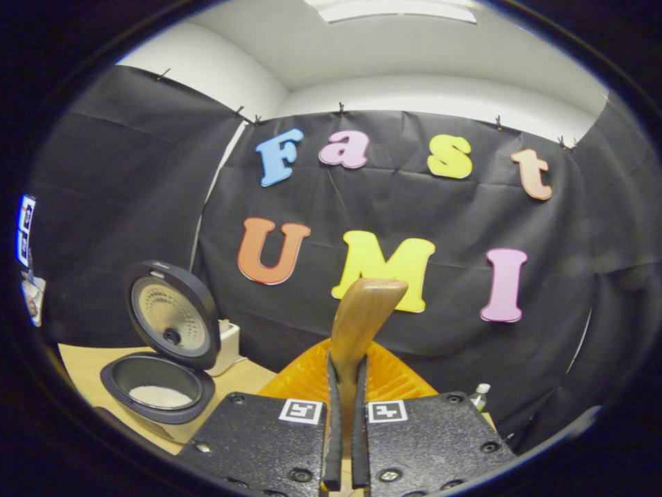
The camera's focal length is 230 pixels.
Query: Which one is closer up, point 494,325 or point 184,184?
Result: That's point 494,325.
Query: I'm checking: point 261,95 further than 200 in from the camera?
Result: no
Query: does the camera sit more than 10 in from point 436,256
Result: yes
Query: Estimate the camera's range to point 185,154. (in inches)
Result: It's 32.5 in away.
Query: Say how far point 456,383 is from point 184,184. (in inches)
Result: Roughly 60.2 in in a straight line.
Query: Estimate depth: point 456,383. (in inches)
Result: Maybe 22.4 in.
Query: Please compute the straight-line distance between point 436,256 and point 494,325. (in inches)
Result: Looks like 14.6 in.
